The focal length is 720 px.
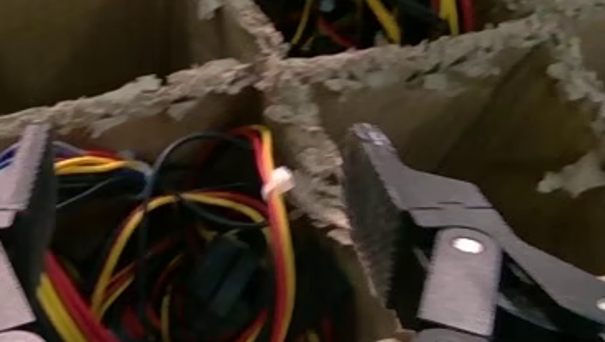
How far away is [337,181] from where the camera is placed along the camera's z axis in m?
0.195

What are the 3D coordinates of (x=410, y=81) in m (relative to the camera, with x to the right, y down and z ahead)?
(0.031, -0.028, 0.228)

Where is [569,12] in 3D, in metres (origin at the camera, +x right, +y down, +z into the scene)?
(0.080, -0.050, 0.240)

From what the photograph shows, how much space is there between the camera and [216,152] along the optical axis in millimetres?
209

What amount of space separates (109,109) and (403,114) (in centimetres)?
10.2

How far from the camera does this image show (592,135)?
0.759 ft

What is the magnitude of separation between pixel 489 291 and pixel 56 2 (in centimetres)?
18.3

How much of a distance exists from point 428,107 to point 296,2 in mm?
62

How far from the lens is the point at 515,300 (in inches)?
4.47

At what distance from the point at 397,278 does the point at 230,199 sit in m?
0.081

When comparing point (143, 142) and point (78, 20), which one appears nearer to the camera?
point (143, 142)

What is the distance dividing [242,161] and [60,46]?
0.092 metres

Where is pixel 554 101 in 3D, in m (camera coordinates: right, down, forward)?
(0.075, -0.022, 0.239)

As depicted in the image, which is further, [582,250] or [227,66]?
[582,250]

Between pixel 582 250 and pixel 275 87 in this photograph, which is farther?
pixel 582 250

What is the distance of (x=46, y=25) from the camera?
0.789 ft

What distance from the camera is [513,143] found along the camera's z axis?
26.3 centimetres

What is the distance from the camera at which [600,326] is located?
0.104 m

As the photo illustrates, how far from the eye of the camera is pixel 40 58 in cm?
25.3

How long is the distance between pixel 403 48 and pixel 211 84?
6.1cm

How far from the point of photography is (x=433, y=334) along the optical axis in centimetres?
9.7
